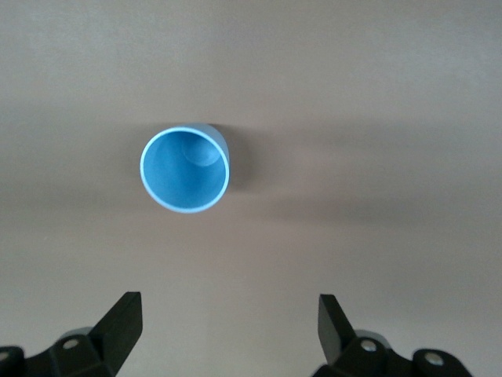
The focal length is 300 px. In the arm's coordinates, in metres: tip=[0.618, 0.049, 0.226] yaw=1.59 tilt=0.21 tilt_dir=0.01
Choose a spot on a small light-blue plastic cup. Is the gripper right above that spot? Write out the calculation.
Small light-blue plastic cup: at (185, 160)
Where the gripper would land: (242, 179)
Offset right in the image: about -0.068 m
Offset up in the image: about 0.026 m
Image right, in the arm's axes = (cos(yaw), sin(yaw)) = (cos(1.59), sin(1.59)) = (-0.019, 1.000)
Image up, in the arm's axes = (-sin(yaw), cos(yaw)) = (-1.000, -0.019)
Move = offset right * image right + offset up * image up = -0.068 * (-0.019, 1.000) + 0.026 * (-1.000, -0.019) = (-0.025, -0.068) m
Goal = tip + move = (0.618, 0.049) + (-0.025, -0.068) = (0.593, -0.019) m
Length of the move = sqrt((-0.025)^2 + (-0.068)^2) = 0.072 m
Lined up (within 0.02 m)? 0.072 >= 0.02, so no
